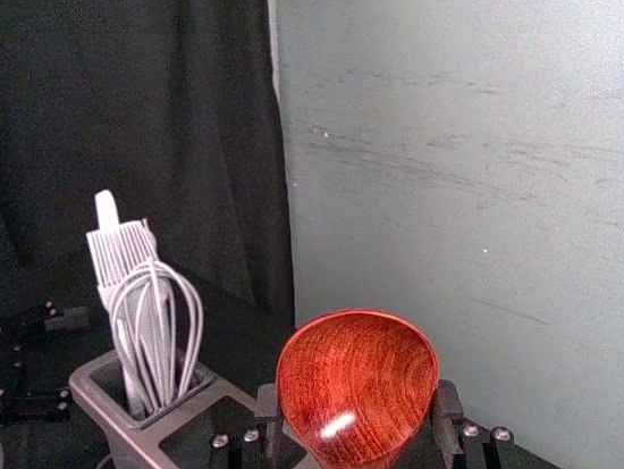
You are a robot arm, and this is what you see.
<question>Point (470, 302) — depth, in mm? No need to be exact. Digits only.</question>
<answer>733</answer>
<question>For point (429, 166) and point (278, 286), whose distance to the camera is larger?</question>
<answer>point (278, 286)</answer>
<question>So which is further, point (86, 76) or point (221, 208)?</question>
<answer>point (221, 208)</answer>
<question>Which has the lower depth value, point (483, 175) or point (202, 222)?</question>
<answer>point (483, 175)</answer>
